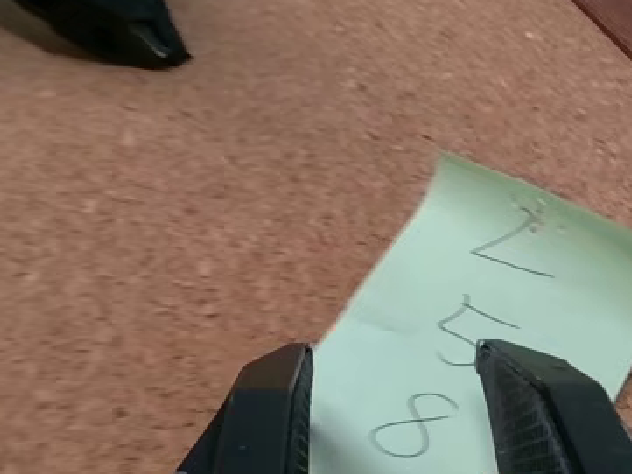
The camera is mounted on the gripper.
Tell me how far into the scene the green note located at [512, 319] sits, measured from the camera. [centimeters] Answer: The camera is 13.1 centimeters from the green note located at [512, 319].
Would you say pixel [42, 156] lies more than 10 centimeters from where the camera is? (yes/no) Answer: yes
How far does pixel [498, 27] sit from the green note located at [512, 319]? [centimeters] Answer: Roughly 11.4 centimeters.
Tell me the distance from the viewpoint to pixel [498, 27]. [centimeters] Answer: I'd estimate 21.2 centimeters.
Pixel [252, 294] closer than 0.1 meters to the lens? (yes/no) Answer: no
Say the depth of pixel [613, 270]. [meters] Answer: Around 0.139 meters.
